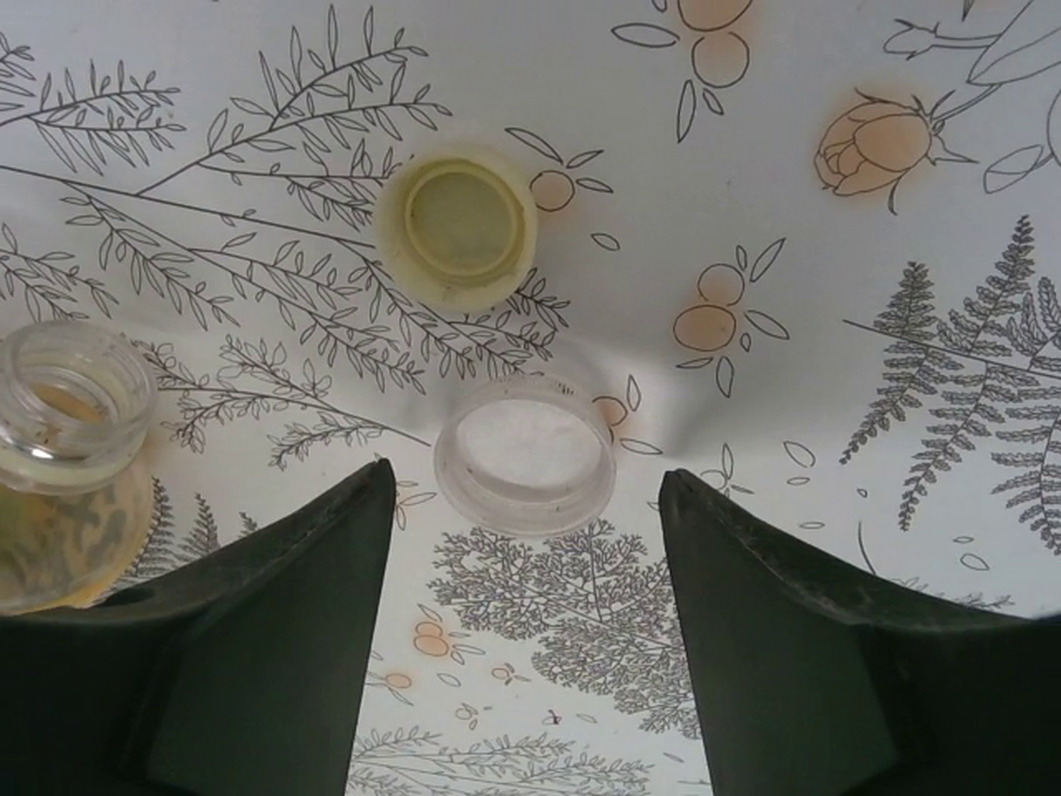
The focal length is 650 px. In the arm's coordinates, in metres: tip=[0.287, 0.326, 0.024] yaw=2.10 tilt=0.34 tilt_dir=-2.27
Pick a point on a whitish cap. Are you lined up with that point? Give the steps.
Whitish cap: pixel (524, 453)
Spot straight below the gripper: (531, 454)
Gap right in the picture ≈ -0.002 m
Gap up in the picture ≈ 0.000 m
Picture right, in the arm's axes = (cos(yaw), sin(yaw)) = (cos(2.10), sin(2.10)) = (-0.505, 0.863)
Picture up, in the arm's axes = (-sin(yaw), cos(yaw)) = (-0.863, -0.505)
Move = gap right × picture right + gap up × picture up = -0.002 × (-0.505, 0.863) + 0.000 × (-0.863, -0.505) = (0.001, -0.002) m
New position = tip + move = (0.287, 0.326) + (0.001, -0.002) = (0.288, 0.324) m
Length of the move = √(0.001² + (-0.002)²) = 0.002 m
Lined up (within 0.02 m)? 0.002 < 0.02, so yes
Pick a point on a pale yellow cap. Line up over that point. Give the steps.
Pale yellow cap: pixel (456, 229)
Spot straight below the gripper: (531, 454)
Gap right in the picture ≈ -0.014 m
Gap up in the picture ≈ 0.055 m
Picture right, in the arm's axes = (cos(yaw), sin(yaw)) = (cos(2.10), sin(2.10)) = (-0.505, 0.863)
Picture up, in the arm's axes = (-sin(yaw), cos(yaw)) = (-0.863, -0.505)
Move = gap right × picture right + gap up × picture up = -0.014 × (-0.505, 0.863) + 0.055 × (-0.863, -0.505) = (-0.040, -0.040) m
New position = tip + move = (0.287, 0.326) + (-0.040, -0.040) = (0.247, 0.286) m
Length of the move = √((-0.040)² + (-0.040)²) = 0.057 m
Lined up before moving (within 0.02 m)? 0.057 ≥ 0.02, so no
